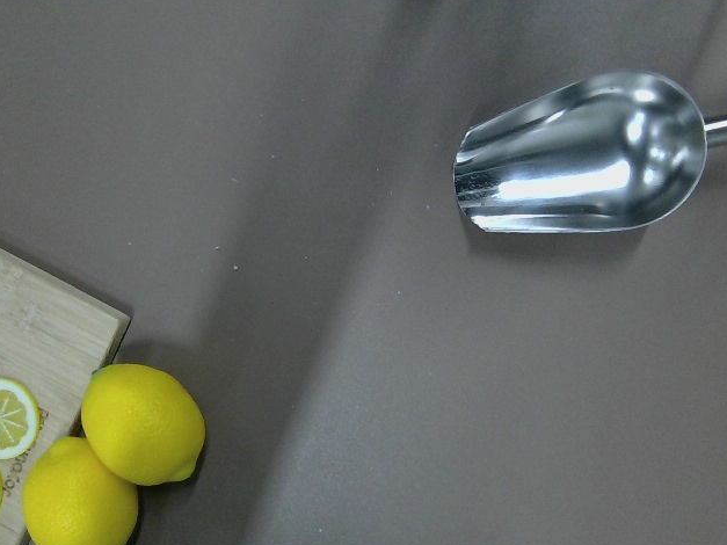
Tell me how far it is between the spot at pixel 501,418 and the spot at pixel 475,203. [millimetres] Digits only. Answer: 156
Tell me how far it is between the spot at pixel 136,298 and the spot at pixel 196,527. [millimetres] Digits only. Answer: 177
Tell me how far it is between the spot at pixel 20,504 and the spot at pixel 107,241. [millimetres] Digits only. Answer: 204
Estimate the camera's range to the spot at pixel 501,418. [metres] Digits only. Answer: 0.389
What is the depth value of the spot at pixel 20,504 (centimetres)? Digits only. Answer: 39.7
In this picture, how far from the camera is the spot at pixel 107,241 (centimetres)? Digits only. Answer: 40.5
